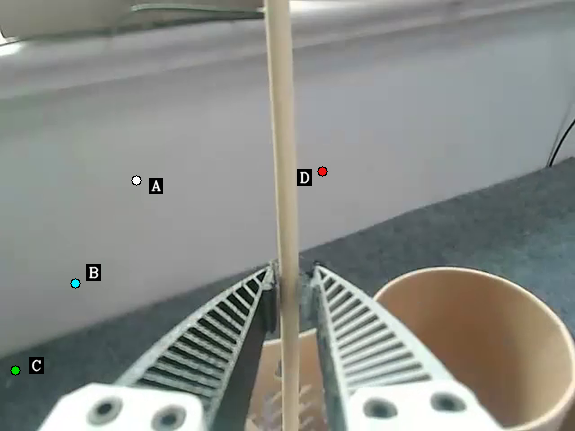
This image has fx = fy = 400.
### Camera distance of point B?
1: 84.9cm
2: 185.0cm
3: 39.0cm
3

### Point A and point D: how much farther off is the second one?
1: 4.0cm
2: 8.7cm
2

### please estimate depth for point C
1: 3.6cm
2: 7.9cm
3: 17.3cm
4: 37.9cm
4

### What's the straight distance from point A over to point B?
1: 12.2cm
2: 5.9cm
1

